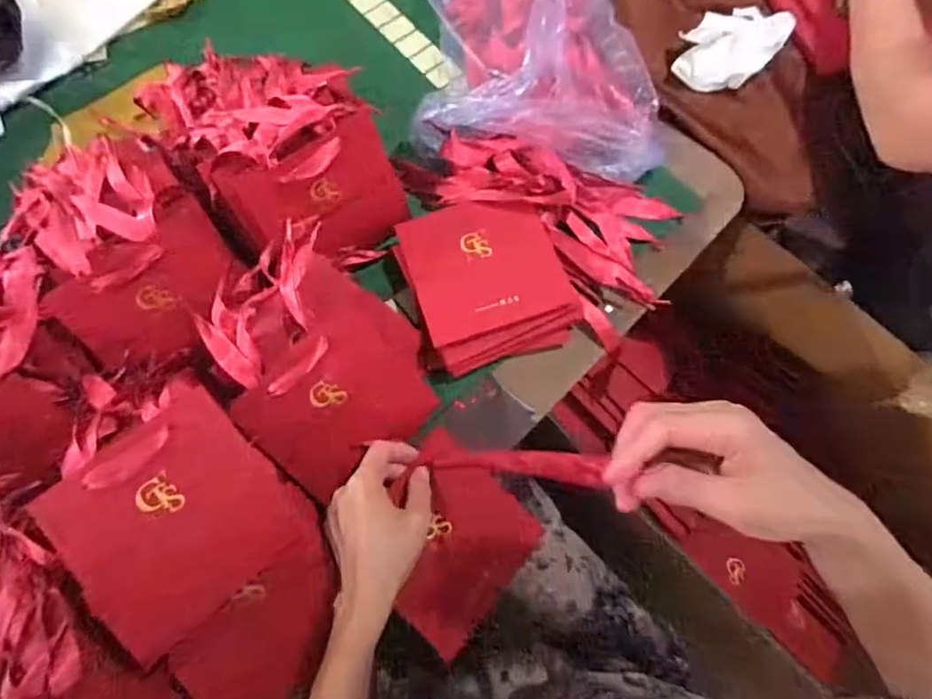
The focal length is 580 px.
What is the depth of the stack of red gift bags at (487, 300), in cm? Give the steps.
Opposite edges: (460, 205), (515, 356)
True size ≈ 15.9 cm
Size in pixels = sqrt((515 - 460)^2 + (356 - 205)^2) = 161 px
Depth = focal length * true size / size in pixels = 580 * 15.9 / 161 = 57.3 cm
